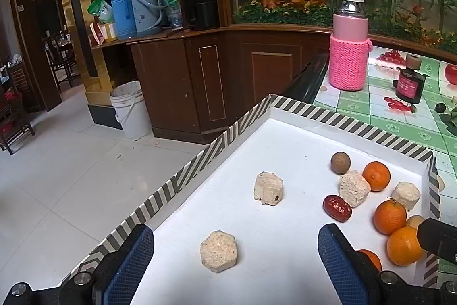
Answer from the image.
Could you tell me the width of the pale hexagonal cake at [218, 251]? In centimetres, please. 2.7 cm.
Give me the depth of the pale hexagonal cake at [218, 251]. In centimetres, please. 17.0 cm.
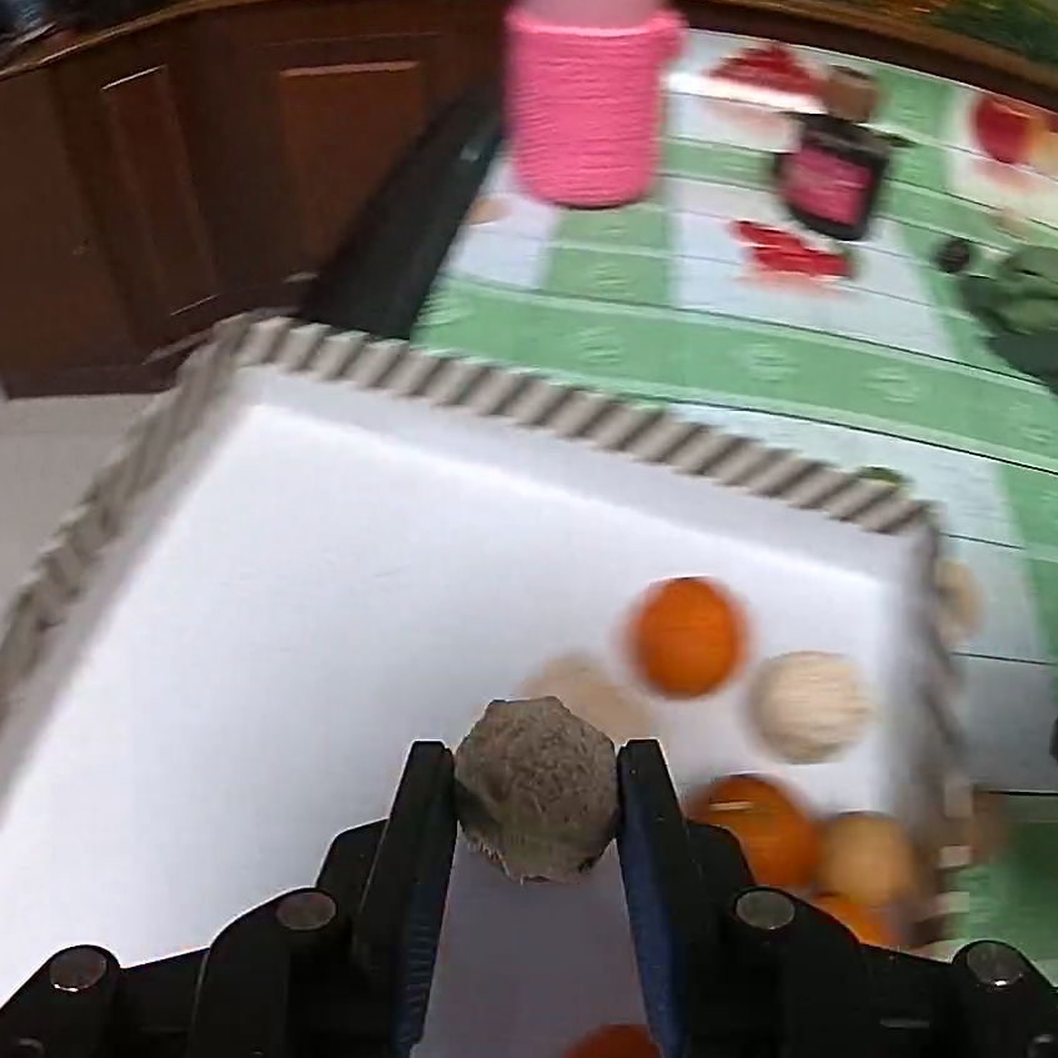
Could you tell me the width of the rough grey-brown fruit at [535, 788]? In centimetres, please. 2.4 cm.
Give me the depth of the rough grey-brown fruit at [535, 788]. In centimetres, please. 10.9 cm.
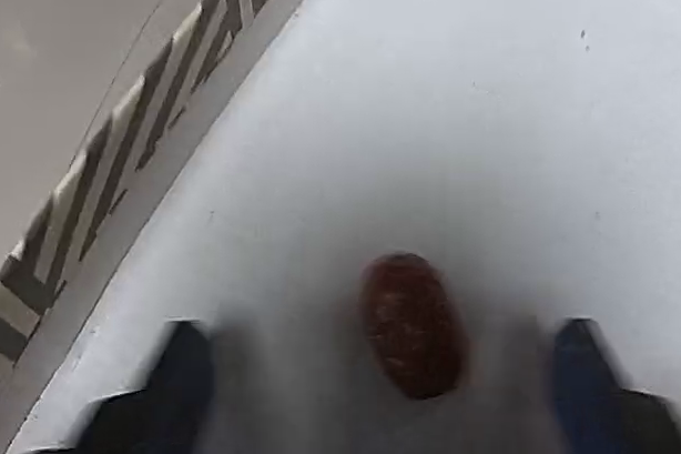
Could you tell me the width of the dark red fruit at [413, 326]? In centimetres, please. 1.8 cm.
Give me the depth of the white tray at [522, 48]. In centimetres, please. 17.8 cm.
